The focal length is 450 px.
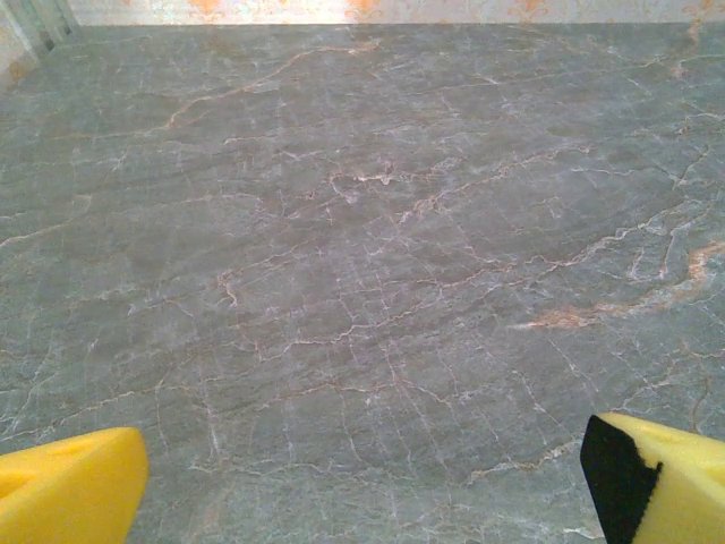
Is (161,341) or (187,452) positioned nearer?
(187,452)

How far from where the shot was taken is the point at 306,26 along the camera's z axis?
400 millimetres

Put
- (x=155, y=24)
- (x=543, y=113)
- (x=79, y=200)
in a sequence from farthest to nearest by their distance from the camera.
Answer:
1. (x=155, y=24)
2. (x=543, y=113)
3. (x=79, y=200)

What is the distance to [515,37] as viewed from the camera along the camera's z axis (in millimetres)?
370

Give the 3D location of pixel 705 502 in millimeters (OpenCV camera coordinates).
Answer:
(49, 32, 62)

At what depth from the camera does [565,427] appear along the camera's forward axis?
167 mm

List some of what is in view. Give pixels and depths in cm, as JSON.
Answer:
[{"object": "grey marbled stone table", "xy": [363, 228], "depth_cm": 23.7}]

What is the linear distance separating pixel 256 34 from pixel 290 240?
0.258 meters

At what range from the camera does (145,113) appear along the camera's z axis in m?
0.317

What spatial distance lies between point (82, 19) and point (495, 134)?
1.320ft

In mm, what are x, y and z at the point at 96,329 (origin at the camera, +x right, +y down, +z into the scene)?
(-120, 26, 203)

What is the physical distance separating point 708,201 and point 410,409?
8.06 inches

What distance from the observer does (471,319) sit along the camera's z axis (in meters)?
0.199

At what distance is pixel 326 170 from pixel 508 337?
0.474 ft

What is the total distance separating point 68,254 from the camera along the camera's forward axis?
9.21 inches

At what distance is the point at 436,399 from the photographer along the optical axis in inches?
6.92

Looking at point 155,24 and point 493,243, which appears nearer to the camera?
point 493,243

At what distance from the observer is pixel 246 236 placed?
23.7 centimetres
